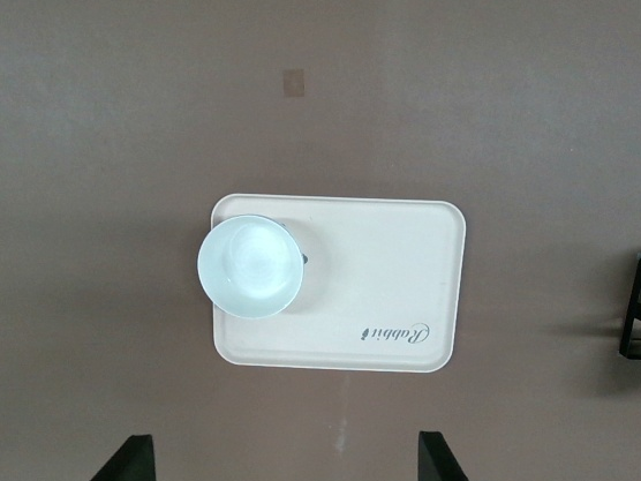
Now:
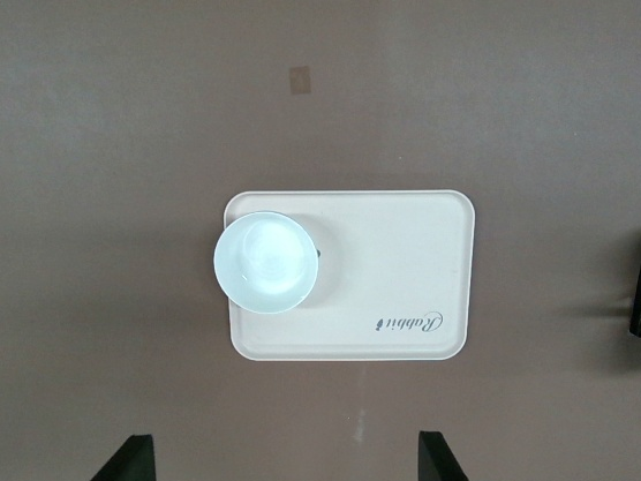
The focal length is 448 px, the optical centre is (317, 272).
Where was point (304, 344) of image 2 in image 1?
[288, 350]
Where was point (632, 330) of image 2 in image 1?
[621, 351]
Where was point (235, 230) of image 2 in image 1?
[221, 232]
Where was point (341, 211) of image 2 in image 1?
[331, 218]
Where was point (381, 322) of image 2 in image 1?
[366, 331]
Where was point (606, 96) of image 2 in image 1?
[605, 112]
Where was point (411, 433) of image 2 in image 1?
[393, 443]
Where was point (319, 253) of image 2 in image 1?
[306, 259]
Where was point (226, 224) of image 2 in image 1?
[213, 225]
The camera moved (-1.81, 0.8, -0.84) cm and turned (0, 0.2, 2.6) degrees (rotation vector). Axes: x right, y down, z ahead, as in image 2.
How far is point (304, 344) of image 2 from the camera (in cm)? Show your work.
In image 1: (288, 350)
Lens distortion: small
Corrected for the turn = (288, 350) rotated by (0, -0.2, -2.6) degrees = (290, 351)
Parallax in x = 290 - 304 = -14 px
Pixels from centre = 290 - 317 = -27 px
Depth = (focal length * move right - pixels from centre * move ahead) / parallax = (448 * (-1.81) - (-27) * (-0.84)) / (-14) = (-810.88 - 22.68) / (-14) = -833.56 / (-14) = 59.5 cm
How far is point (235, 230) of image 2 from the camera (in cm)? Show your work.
In image 1: (221, 232)
Lens distortion: small
Corrected for the turn = (221, 232) rotated by (0, -0.2, -2.6) degrees = (218, 236)
Parallax in x = 218 - 235 = -17 px
Pixels from centre = 218 - 317 = -99 px
Depth = (focal length * move right - pixels from centre * move ahead) / parallax = (448 * (-1.81) - (-99) * (-0.84)) / (-17) = (-810.88 - 83.16) / (-17) = -894.04 / (-17) = 52.6 cm
